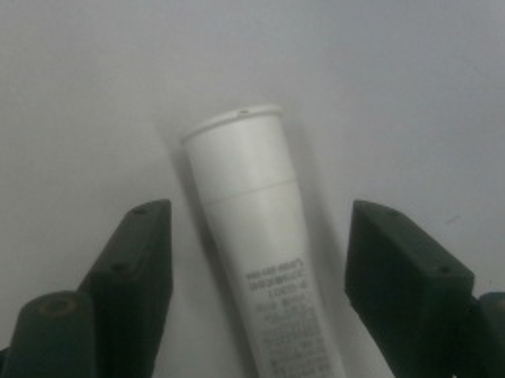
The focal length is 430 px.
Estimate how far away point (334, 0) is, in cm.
12.3
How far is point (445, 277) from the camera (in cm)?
6.5
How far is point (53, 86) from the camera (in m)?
0.119
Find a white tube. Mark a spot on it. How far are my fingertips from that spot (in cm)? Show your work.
Where the fingertips would meet: at (255, 227), depth ≈ 11.2 cm
White tube: at (234, 145), depth ≈ 9.5 cm
Forward = object depth - fingertip depth = 9.5 - 11.2 = -1.7 cm
Right of the fingertips ≈ -0.6 cm
Down from the fingertips ≈ -1.9 cm
Distance = sqrt(forward^2 + right^2 + down^2) = sqrt((-1.7)^2 + (-0.6)^2 + (-1.9)^2) = 2.6 cm
